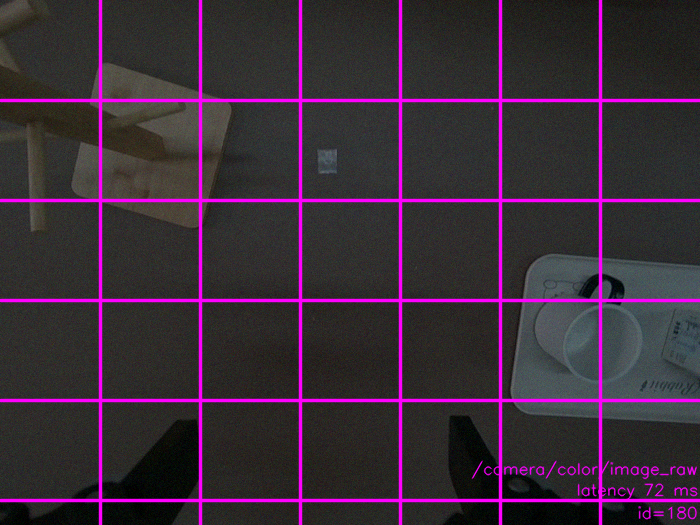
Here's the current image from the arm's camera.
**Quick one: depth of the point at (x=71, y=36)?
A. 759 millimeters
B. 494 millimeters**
B

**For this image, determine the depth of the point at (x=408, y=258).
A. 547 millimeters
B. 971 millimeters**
A

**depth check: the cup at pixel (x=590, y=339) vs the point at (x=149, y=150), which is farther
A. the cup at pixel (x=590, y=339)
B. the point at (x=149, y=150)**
A

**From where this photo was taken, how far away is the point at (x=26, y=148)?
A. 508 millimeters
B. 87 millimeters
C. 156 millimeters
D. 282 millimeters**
A

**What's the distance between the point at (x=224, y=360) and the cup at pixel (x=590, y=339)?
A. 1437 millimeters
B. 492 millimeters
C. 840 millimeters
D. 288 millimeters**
B

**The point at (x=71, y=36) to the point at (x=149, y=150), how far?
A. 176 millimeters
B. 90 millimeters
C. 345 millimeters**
A

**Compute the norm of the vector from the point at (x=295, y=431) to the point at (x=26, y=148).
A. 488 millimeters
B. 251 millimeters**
A

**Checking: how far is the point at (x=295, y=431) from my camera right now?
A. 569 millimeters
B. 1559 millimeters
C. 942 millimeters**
A

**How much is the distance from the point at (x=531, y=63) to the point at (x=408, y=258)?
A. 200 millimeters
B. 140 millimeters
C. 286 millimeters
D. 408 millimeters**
C

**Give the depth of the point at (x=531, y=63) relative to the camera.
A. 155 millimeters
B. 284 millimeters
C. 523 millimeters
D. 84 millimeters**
C

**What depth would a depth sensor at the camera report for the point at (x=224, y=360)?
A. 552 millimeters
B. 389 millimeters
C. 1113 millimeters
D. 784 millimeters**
A

